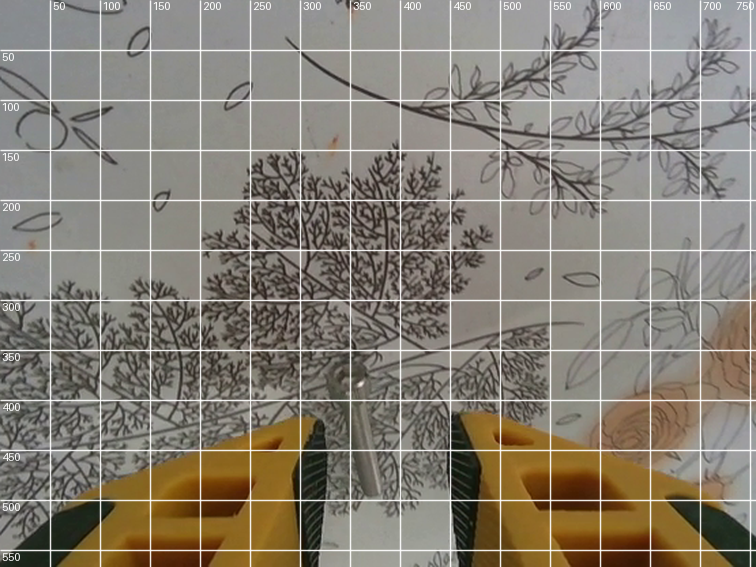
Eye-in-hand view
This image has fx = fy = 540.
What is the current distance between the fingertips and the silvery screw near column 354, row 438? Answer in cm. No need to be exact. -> 2 centimeters.
